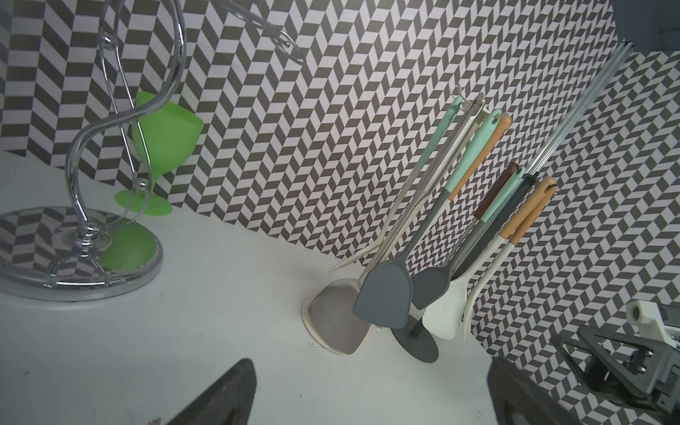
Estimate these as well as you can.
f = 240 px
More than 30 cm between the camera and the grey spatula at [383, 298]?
yep
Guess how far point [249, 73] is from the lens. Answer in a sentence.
Point [249, 73] has a depth from the camera of 42.8 cm.
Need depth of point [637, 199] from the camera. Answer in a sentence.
Measured from the camera, point [637, 199] is 62.2 cm away.
